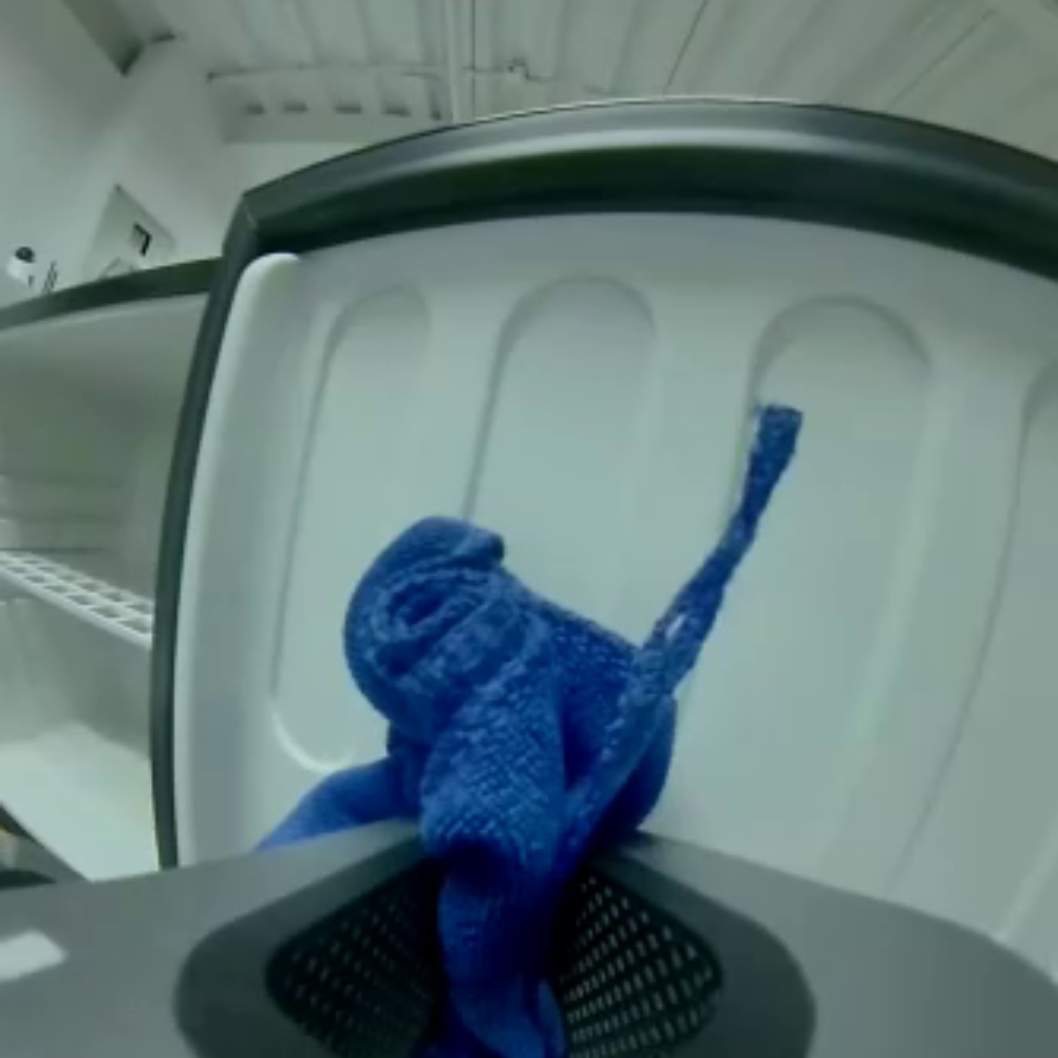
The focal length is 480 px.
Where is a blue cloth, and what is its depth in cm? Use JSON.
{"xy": [533, 723], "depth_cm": 8.4}
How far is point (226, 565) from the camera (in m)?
0.135
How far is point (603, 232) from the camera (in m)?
0.101
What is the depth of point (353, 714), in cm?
13.5
